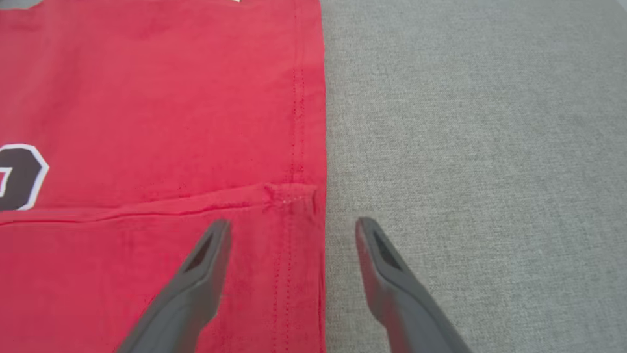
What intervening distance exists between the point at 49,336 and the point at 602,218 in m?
0.275

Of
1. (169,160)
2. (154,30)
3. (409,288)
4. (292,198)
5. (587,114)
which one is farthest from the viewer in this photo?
(154,30)

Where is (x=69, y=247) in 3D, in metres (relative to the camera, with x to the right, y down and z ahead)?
(-0.114, 0.033, 0.141)

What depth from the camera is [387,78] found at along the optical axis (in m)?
0.204

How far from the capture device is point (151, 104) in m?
0.195

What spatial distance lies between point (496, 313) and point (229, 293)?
0.396 ft

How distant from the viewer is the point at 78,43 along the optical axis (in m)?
0.215

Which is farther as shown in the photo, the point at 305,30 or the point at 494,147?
the point at 305,30

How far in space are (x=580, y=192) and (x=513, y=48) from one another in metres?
0.109

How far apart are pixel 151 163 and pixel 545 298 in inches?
8.20

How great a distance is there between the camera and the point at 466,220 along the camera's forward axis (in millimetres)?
158

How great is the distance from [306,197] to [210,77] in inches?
4.24

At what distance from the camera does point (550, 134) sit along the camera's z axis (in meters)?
0.187

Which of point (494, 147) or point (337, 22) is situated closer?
point (494, 147)

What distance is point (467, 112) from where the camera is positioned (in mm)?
192

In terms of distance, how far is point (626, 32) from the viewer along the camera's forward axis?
0.828 feet

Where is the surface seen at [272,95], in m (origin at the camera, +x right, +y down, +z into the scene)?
(-0.025, -0.048, 0.199)

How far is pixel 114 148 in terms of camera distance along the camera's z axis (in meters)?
0.178

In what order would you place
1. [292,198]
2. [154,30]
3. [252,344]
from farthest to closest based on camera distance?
[154,30] > [292,198] > [252,344]

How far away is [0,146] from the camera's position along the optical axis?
0.573 ft

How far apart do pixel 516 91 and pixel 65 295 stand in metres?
0.268

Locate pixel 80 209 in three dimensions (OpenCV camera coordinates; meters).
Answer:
(-0.118, 0.016, 0.155)

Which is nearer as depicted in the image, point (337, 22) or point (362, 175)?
point (362, 175)
